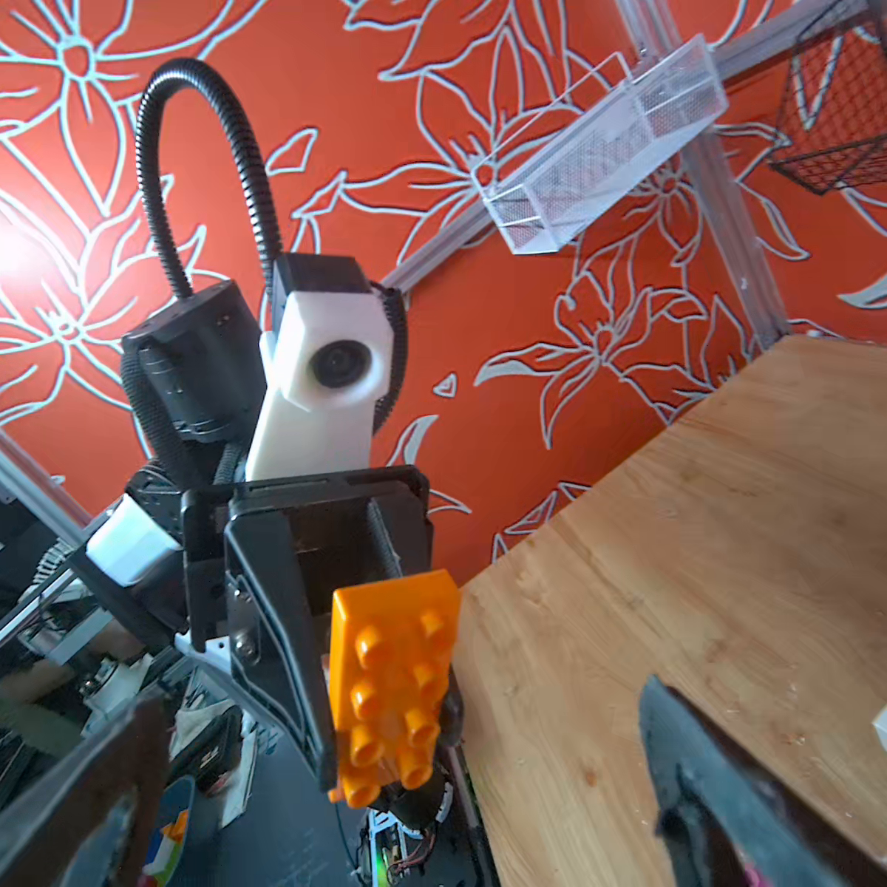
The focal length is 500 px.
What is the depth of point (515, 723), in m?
0.562
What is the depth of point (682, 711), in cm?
8.3
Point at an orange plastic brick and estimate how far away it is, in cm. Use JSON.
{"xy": [398, 617], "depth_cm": 12.8}
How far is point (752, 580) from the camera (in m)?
0.521
